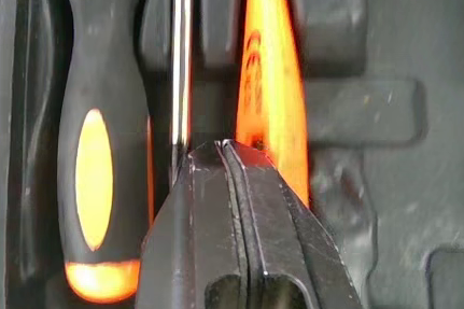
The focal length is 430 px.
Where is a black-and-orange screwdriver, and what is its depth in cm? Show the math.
Location: (100, 165)
Edges: (65, 90), (143, 87)
Span in pixels = √((143 - 65)² + (90 - 87)²) = 78 px
Actual span ≈ 1.9 cm
Distance from the camera = focal length · actual span / span in pixels = 430 · 1.9 / 78 = 10.5 cm
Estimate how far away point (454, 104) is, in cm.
11.0
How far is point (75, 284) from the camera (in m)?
0.10
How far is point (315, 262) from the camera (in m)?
0.06
